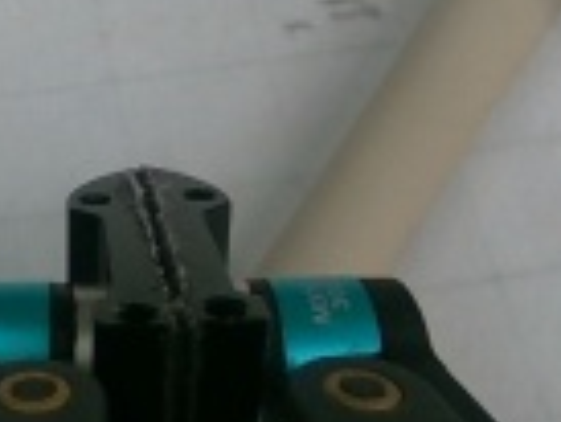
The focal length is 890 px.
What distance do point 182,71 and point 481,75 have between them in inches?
1.71

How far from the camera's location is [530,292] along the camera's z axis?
5.06 inches

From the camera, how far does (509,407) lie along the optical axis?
122 millimetres

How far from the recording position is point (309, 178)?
12.8 cm

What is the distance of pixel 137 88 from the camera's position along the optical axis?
0.128 m

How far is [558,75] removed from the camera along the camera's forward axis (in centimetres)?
14.4

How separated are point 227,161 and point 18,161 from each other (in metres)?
0.029

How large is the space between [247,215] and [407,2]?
0.156 ft

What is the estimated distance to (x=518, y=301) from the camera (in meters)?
0.128

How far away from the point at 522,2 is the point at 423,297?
5.1cm

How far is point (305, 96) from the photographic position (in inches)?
5.26

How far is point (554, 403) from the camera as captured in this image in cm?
12.3

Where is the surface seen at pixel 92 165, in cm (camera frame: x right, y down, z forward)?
(-2.6, -0.6, 12.2)

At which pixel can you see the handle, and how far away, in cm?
(493, 14), 14.5 cm

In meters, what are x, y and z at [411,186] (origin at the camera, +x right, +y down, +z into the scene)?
(0.017, -0.003, 0.129)
